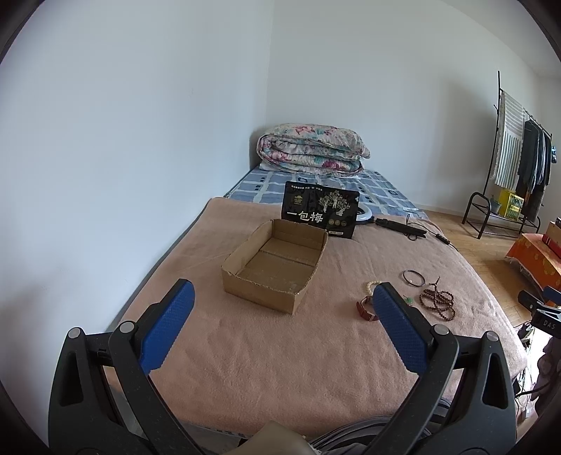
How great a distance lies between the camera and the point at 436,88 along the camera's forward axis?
134.6 centimetres

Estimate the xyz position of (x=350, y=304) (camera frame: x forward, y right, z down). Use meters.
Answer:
(0.416, 0.145, 0.176)

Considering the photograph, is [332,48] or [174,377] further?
[332,48]

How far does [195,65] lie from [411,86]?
1847mm

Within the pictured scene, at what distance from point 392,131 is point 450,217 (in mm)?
1123

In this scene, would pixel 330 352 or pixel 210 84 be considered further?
pixel 210 84

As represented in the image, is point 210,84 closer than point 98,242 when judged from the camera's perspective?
No

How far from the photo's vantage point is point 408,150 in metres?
1.67

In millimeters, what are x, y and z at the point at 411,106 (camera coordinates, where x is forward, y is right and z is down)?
(1485, 1171, -1035)

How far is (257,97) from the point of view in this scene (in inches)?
51.25

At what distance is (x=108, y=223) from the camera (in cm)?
31.2

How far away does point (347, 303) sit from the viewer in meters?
0.42

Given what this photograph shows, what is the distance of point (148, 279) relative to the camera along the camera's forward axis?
0.45 meters

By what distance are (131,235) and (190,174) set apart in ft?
1.00

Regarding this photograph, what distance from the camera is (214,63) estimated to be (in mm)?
596

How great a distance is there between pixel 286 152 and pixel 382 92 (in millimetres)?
1081

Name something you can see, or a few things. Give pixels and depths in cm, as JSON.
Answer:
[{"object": "empty open cardboard box", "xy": [277, 266], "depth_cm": 51.2}]

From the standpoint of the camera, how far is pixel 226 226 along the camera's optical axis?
0.67 metres
